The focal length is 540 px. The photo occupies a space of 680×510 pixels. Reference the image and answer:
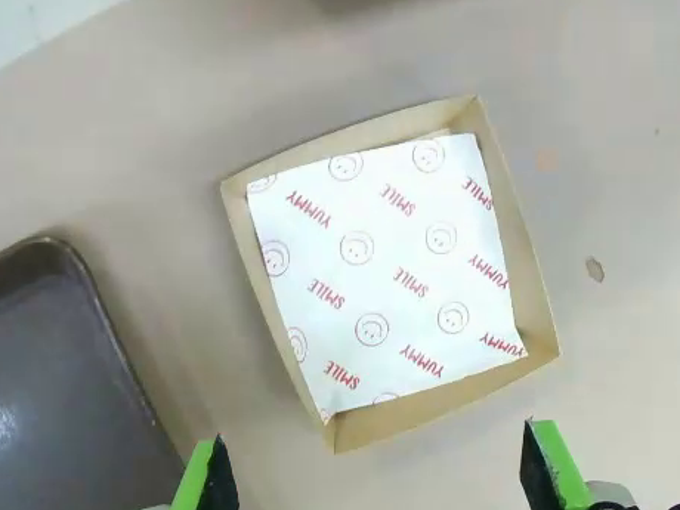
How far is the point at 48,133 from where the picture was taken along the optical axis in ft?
0.836

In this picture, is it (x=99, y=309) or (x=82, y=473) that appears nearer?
(x=99, y=309)

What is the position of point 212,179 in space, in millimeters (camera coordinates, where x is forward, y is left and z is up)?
(265, 65, 38)

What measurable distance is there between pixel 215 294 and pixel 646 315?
10.08 inches

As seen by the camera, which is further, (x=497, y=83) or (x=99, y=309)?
(x=497, y=83)

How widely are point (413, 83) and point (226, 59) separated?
0.098 m

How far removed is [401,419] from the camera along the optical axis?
264 millimetres

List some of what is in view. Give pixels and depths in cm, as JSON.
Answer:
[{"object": "empty box", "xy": [391, 271], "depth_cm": 27.5}]

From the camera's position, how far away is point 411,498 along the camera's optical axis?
0.288 m

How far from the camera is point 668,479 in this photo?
30.7 cm

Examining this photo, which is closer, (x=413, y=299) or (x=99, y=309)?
(x=99, y=309)

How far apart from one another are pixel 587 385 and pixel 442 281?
0.116 meters

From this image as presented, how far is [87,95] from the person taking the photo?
0.255 m

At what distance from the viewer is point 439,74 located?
0.887 feet

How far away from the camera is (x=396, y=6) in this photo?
26.5cm

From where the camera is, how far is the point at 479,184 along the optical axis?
0.274 metres

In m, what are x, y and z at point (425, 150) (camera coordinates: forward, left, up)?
(0.271, -0.043, 0.054)

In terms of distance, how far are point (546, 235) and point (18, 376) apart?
30.9cm
